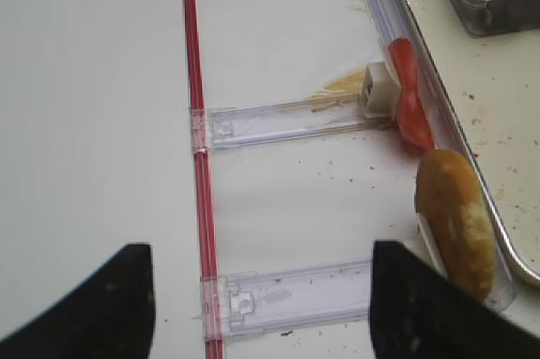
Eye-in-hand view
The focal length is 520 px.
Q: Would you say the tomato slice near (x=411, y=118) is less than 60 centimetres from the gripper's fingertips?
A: Yes.
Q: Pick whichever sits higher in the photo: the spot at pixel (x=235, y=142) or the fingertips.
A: The spot at pixel (x=235, y=142).
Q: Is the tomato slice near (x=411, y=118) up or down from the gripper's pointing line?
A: Down.
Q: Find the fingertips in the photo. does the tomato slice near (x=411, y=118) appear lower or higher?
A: Higher.
